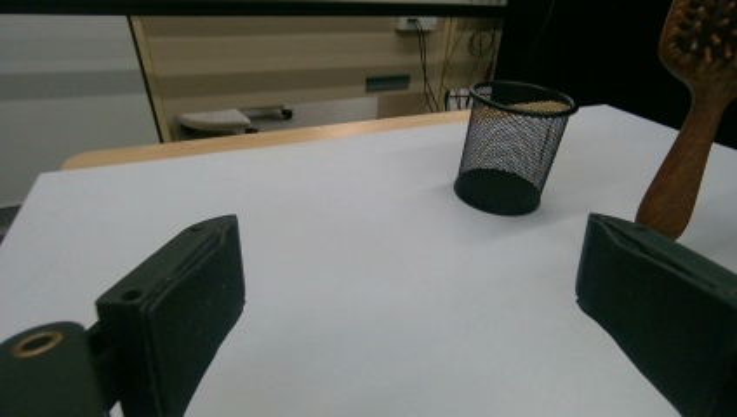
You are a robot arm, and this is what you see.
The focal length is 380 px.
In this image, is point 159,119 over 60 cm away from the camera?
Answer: Yep
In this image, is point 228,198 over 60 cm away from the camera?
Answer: Nope
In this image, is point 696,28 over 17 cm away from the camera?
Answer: Yep
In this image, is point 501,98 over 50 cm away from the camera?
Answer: Nope
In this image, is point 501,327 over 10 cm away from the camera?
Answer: Yep
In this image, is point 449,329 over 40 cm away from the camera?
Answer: Nope
